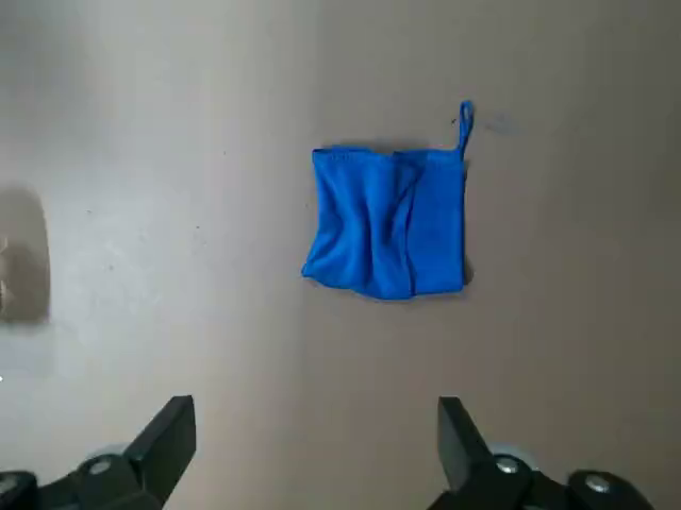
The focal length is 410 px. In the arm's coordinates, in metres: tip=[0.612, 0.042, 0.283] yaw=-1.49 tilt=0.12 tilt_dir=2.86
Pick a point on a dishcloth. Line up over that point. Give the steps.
Dishcloth: pixel (387, 220)
Where the gripper would land: (345, 251)
Error right in the image ≈ 0.042 m
Error up in the image ≈ 0.032 m
Image right, in the arm's axes = (cos(yaw), sin(yaw)) = (cos(-1.49), sin(-1.49)) = (0.081, -0.997)
Image up, in the arm's axes = (-sin(yaw), cos(yaw)) = (0.997, 0.081)
Move = error right × image right + error up × image up = 0.042 × (0.081, -0.997) + 0.032 × (0.997, 0.081) = (0.035, -0.039) m
Goal = tip + move = (0.612, 0.042) + (0.035, -0.039) = (0.647, 0.003) m
Distance to move = √(0.035² + (-0.039)²) = 0.052 m
Lined up before moving (within 0.02 m)? 0.052 ≥ 0.02, so no
